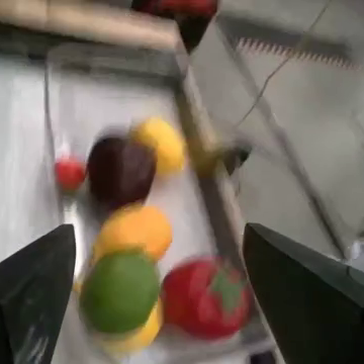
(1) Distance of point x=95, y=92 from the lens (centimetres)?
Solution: 39.6 cm from the camera.
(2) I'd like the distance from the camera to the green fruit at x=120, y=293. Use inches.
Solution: It's 8.6 in away.
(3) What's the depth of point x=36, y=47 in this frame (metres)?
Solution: The camera is 0.392 m from point x=36, y=47.
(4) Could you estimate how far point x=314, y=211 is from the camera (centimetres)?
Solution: Depth: 178.0 cm.
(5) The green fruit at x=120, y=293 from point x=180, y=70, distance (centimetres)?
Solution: I'd say 33.2 cm.
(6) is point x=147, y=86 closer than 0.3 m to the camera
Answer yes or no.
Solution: no
